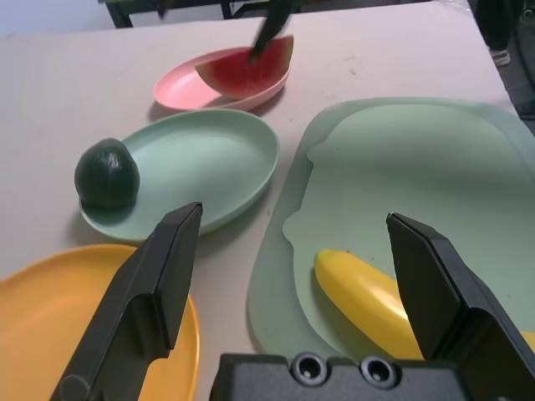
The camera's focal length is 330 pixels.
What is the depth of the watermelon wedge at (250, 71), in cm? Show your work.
Physical size: about 11.1 cm
Endpoints: (208, 85), (290, 58)
Size in the image = sqrt((290 - 208)^2 + (85 - 58)^2) = 86 px
Depth = focal length * physical size / size in the image = 330 * 11.1 / 86 = 42.6 cm
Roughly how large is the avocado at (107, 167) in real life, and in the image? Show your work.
Physical size: about 6.9 cm
Endpoints: (107, 139), (107, 209)
Size in the image = 209 - 139 = 70 px
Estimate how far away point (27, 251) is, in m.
0.306
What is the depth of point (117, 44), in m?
0.730
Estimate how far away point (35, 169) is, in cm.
41.2
